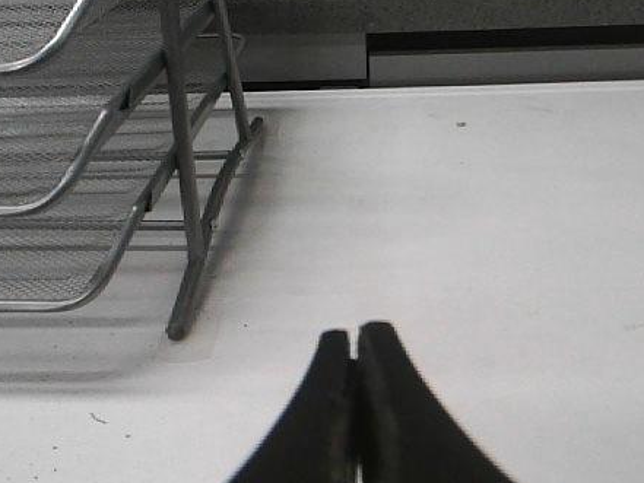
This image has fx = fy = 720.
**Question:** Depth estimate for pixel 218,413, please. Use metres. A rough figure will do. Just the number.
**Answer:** 0.35

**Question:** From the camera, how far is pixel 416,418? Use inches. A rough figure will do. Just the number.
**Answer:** 3

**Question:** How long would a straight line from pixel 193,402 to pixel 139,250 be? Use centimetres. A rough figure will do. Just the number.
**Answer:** 15

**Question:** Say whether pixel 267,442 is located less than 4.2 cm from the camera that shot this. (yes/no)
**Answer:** no

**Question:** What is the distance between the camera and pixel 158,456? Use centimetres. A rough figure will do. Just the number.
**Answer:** 34

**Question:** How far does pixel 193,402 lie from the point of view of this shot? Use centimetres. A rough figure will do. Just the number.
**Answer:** 36

